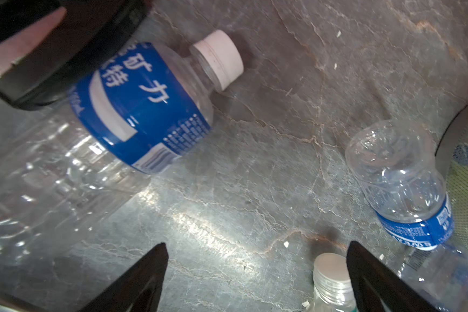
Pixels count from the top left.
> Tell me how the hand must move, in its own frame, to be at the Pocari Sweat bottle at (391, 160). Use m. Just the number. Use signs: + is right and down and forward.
[0.10, -0.02, 0.06]
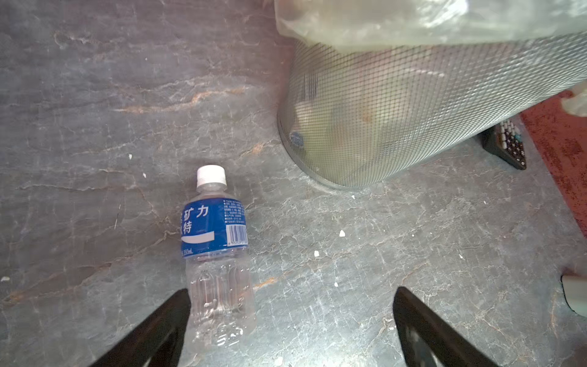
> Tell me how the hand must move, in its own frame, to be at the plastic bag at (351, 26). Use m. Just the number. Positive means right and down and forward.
[0.03, -0.11, 0.06]
